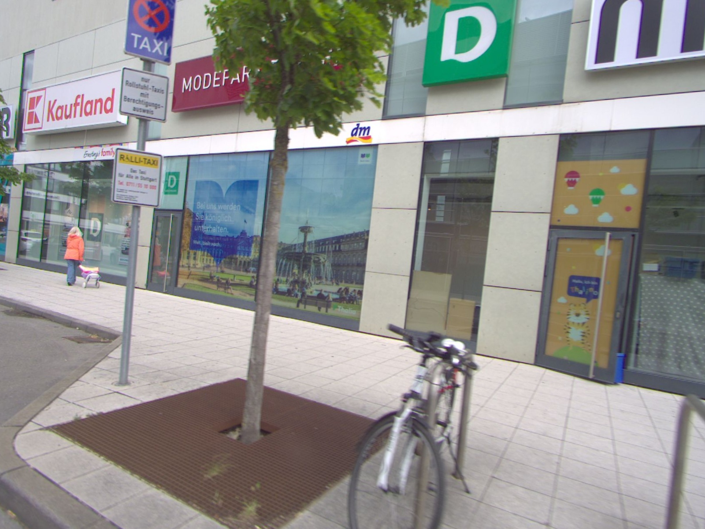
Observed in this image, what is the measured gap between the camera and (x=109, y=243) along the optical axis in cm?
1526

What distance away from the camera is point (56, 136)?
15019 millimetres

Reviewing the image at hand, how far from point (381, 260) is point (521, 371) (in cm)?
320

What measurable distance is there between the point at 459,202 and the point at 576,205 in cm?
367

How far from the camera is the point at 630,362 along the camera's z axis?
6.59m

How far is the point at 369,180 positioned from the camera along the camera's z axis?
8.86m

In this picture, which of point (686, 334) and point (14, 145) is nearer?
point (686, 334)

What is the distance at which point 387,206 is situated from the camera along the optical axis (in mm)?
8560

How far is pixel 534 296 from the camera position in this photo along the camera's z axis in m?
7.22

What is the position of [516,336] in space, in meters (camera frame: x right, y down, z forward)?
(2.71, 1.14, 7.29)

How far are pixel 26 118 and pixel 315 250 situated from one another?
43.8 feet

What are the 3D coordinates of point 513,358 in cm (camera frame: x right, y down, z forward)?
(267, 150, 727)

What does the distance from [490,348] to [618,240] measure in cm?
248

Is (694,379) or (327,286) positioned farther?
(327,286)

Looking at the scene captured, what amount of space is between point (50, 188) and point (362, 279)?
13.0 meters

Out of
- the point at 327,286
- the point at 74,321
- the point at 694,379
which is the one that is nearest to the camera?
the point at 694,379

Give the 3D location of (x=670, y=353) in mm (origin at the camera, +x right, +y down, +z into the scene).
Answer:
(4770, 1290, 6695)

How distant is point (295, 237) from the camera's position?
971 centimetres

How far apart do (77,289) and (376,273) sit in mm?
8012

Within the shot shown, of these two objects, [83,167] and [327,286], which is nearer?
[327,286]

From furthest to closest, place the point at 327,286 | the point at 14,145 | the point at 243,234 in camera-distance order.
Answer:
the point at 14,145 > the point at 243,234 > the point at 327,286

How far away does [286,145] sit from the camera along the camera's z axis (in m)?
3.37

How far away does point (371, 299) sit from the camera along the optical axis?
863cm
